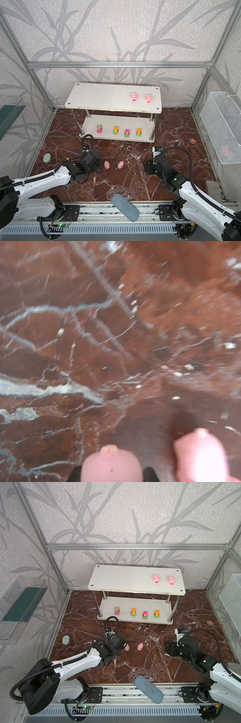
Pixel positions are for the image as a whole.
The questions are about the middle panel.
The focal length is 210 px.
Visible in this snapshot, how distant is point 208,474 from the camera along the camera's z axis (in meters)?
0.129

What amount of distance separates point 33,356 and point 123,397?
7.0 cm

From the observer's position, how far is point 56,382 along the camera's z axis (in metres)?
0.144

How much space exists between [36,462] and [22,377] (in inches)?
2.10

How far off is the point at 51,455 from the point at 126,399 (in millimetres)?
62

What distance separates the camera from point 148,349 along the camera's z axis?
161mm

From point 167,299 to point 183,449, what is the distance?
0.107m

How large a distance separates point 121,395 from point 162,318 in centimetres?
6.7

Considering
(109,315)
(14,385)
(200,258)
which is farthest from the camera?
(200,258)

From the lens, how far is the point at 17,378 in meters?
0.139

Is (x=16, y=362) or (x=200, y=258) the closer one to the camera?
(x=16, y=362)

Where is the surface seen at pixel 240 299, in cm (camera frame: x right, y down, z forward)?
(10.5, -5.1, 18.4)

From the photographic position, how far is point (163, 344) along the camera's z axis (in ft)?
0.537

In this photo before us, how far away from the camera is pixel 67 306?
153 mm

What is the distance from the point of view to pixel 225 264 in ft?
0.611

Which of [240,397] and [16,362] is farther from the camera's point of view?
[240,397]

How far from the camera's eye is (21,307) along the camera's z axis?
0.147 metres

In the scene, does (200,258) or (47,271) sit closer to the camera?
(47,271)

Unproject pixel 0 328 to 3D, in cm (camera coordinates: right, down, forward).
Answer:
(-8.3, -2.2, 14.2)

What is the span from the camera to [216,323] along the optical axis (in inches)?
6.93

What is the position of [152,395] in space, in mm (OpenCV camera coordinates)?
(24, 24, 156)

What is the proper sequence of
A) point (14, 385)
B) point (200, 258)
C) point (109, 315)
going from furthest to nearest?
point (200, 258) → point (109, 315) → point (14, 385)

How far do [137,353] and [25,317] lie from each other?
86mm
